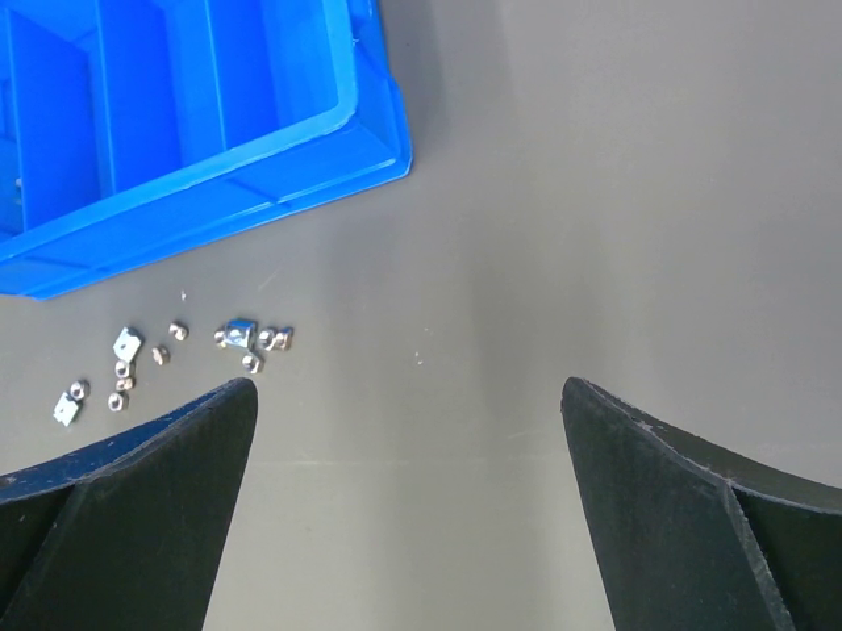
**Question:** What's the approach distance from the fingertips to the hex nut seen at x=80, y=388?
**Answer:** Roughly 5.1 inches

**Question:** What's the lateral misalignment of the small square nut seen at x=66, y=410 relative to the jaws?
**Answer:** 10.5 inches to the left

**Question:** How far is the blue tray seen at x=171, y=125 from the end of the gripper fingers?
**Answer:** Roughly 12.2 inches

**Question:** Should the hand be moved left or right to match up with the hex nut seen at x=80, y=388?
**Answer:** Left

**Question:** how far forward along the gripper's pointing direction is the small square nut seen at x=66, y=410 relative to the finger tips
**Answer:** Roughly 4.6 inches

